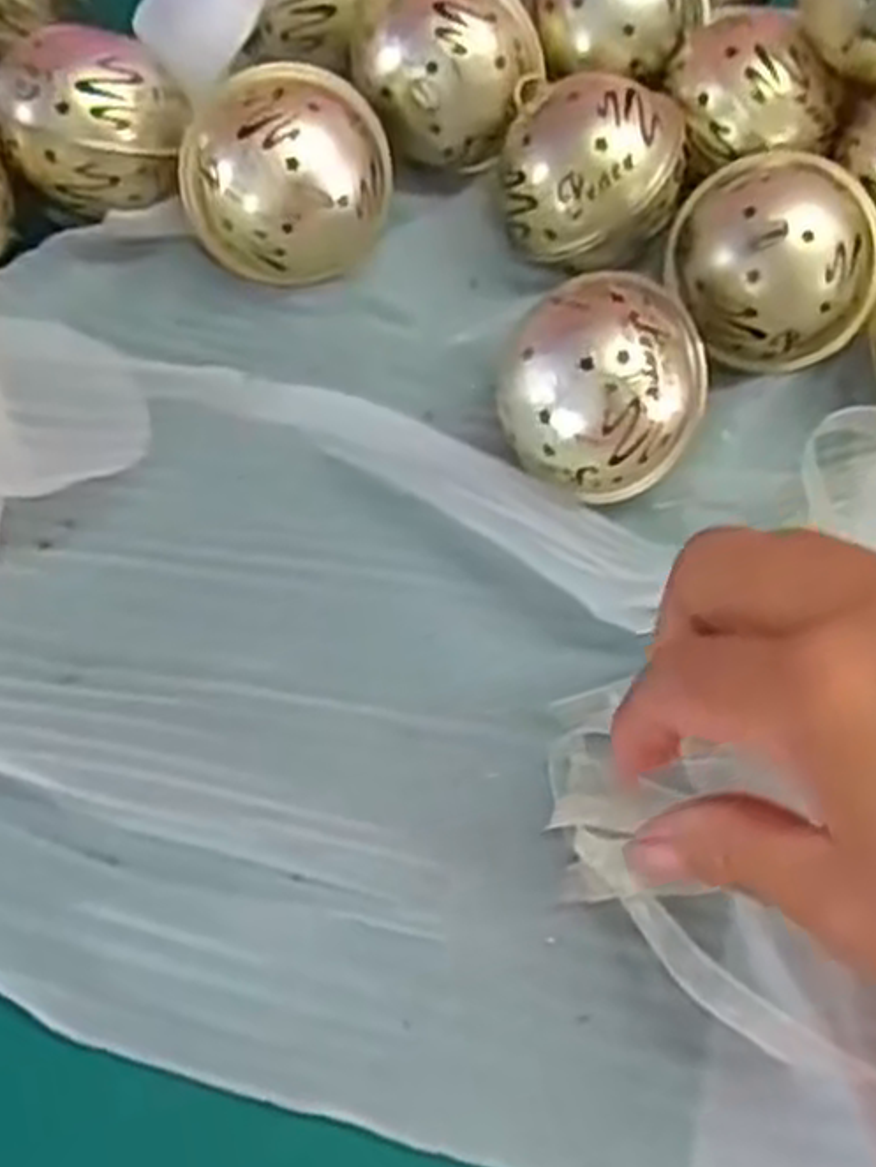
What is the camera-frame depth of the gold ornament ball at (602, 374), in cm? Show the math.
Opposite edges: (600, 271), (600, 506)
Physical size across the view ≈ 6.4 cm
Apparent size = 506 - 271 = 235 px
Focal length ≈ 1280 px
Distance = focal length * physical size / apparent size = 1280 * 6.4 / 235 = 34.9 cm
